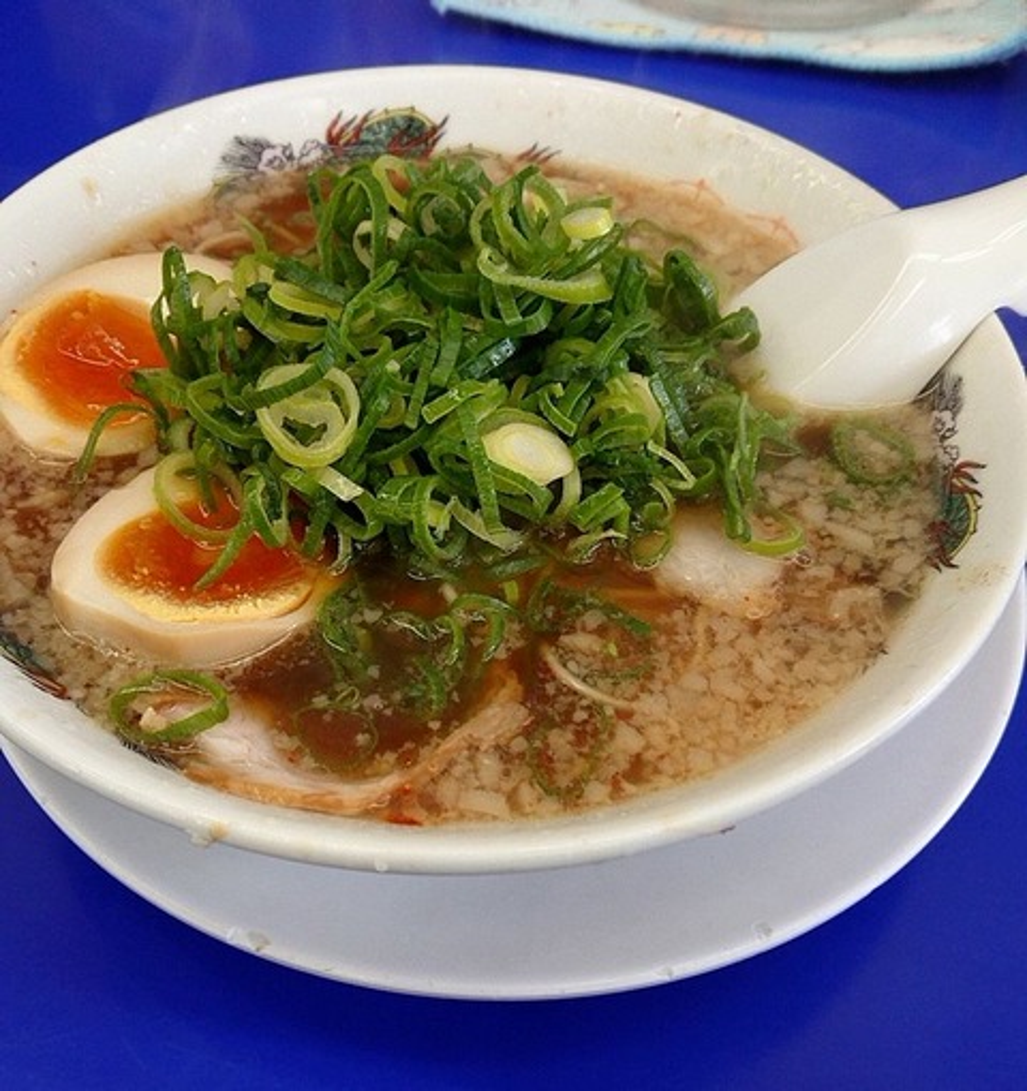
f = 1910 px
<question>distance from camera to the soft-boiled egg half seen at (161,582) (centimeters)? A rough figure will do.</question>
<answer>36 centimeters</answer>
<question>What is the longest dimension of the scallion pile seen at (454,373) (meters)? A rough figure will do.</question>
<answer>0.13 meters</answer>
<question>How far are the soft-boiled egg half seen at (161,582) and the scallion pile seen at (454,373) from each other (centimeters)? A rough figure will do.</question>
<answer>7 centimeters</answer>
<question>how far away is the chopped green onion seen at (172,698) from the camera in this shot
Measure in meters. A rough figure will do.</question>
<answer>0.35 meters</answer>
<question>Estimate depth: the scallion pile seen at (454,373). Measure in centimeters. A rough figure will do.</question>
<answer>37 centimeters</answer>
